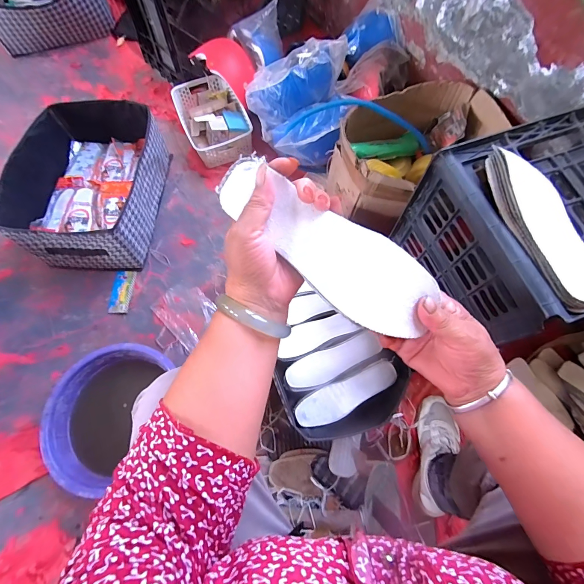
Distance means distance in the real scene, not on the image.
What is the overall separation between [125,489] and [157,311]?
0.66 metres

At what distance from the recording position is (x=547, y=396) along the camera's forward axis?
758 mm

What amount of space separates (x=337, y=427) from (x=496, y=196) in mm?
498

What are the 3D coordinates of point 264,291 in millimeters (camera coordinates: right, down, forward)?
(-23, 0, 277)

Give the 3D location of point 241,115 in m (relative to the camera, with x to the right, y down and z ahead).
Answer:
(-0.165, -0.578, 1.049)

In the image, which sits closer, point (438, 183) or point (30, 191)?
point (438, 183)

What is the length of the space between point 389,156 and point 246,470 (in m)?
0.80

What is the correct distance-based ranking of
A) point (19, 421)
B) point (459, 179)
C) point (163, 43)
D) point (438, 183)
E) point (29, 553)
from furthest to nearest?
point (163, 43) > point (19, 421) > point (29, 553) > point (438, 183) > point (459, 179)

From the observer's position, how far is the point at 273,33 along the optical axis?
1.04 metres

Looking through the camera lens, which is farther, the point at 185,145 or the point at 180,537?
the point at 185,145

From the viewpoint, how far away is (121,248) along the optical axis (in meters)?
0.80

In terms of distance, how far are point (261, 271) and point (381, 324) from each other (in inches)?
4.40

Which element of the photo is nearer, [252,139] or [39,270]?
[39,270]

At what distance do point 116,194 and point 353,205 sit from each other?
0.66 m

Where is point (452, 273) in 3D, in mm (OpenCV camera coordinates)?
(265, -30, 526)

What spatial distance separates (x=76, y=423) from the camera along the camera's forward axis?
69.5cm

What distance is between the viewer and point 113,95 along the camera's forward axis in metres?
1.20

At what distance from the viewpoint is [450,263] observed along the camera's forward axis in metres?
0.52

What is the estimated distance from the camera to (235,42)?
3.332 feet

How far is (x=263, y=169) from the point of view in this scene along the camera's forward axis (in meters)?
0.26

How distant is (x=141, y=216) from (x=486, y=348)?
2.733ft

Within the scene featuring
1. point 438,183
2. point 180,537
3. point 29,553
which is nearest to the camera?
point 180,537

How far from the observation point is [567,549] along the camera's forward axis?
10.26 inches
